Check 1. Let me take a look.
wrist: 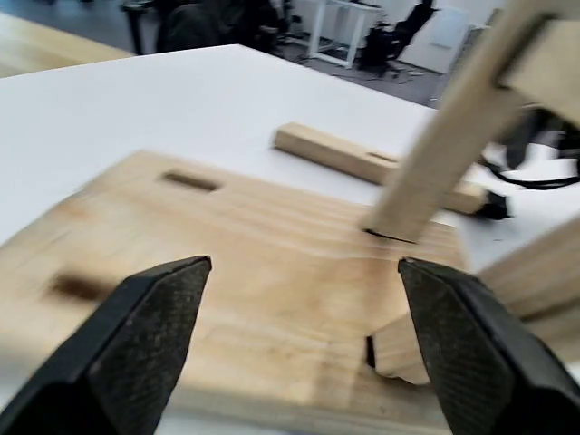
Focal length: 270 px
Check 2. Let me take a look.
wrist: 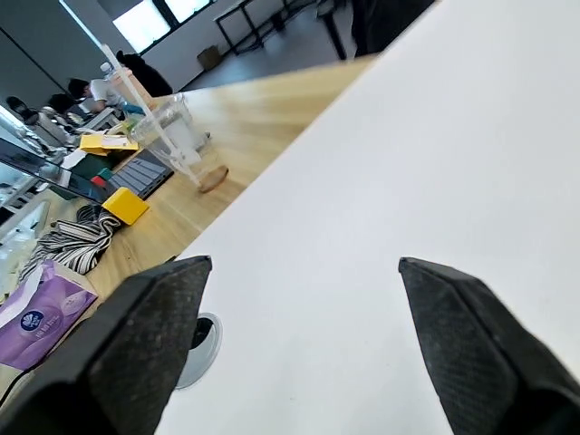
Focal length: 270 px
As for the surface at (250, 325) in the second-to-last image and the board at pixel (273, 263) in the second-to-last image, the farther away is the board at pixel (273, 263) in the second-to-last image.
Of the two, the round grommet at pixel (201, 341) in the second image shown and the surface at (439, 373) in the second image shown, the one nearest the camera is the surface at (439, 373) in the second image shown.
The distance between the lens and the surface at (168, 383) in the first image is 7.2cm.
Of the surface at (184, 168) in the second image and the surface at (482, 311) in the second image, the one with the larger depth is the surface at (184, 168) in the second image.
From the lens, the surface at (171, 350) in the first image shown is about 7.4cm away.
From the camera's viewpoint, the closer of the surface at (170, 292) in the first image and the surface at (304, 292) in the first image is the surface at (170, 292) in the first image.
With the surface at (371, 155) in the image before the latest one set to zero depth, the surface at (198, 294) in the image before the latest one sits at -19.8cm.
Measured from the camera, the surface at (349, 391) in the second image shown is 15.6cm away.
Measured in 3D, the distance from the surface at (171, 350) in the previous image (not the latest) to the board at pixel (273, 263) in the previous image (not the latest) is 7.6cm.
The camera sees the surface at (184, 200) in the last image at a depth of 47.5cm.
